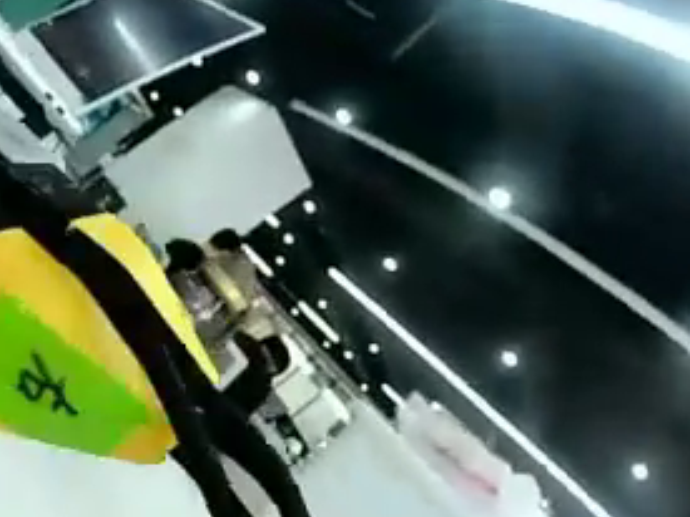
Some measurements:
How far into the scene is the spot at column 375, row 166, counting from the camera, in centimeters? 465.4 cm
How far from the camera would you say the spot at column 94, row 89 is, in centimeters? 52.8 cm
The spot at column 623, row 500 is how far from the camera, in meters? 3.841 m
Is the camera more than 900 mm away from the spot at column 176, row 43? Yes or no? no
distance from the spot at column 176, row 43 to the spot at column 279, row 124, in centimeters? 469.5 cm
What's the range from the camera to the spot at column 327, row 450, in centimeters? 72.4 cm
